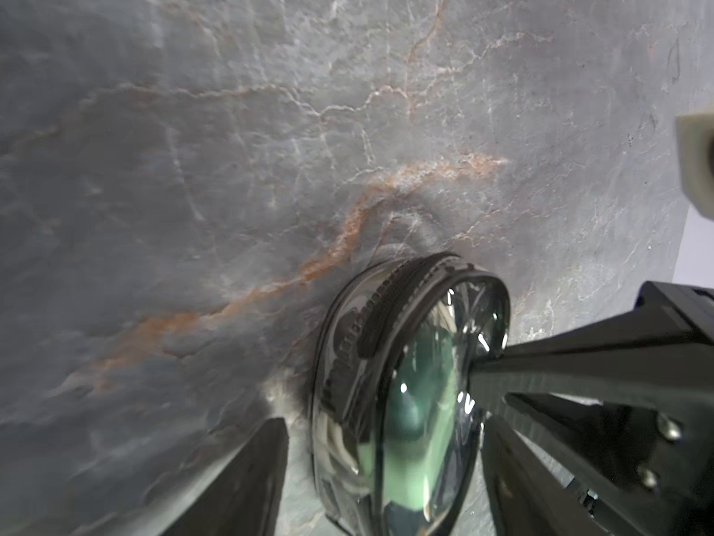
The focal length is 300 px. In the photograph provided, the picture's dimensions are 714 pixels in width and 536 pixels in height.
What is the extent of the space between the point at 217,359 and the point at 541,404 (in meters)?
0.117

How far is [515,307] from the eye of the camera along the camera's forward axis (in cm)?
18.2

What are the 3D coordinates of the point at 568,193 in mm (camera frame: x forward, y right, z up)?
(194, 144, 47)

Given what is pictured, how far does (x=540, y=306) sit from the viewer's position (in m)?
0.200

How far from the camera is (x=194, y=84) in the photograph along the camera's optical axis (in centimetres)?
7.7

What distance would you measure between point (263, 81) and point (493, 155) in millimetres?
110

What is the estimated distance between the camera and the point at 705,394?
75mm

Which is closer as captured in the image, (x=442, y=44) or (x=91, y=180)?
(x=91, y=180)

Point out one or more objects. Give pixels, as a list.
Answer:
- clear pouch (378,320)

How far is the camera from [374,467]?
0.089 metres

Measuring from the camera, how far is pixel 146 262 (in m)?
0.079

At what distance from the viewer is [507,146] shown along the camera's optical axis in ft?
0.486

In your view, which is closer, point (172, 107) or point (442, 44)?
point (172, 107)

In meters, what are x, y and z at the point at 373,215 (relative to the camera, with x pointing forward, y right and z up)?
(0.112, 0.007, 0.018)

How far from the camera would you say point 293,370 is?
10.6cm

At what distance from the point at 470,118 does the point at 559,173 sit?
9.5 cm

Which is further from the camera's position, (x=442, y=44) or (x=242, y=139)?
(x=442, y=44)

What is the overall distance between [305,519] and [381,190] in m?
0.124
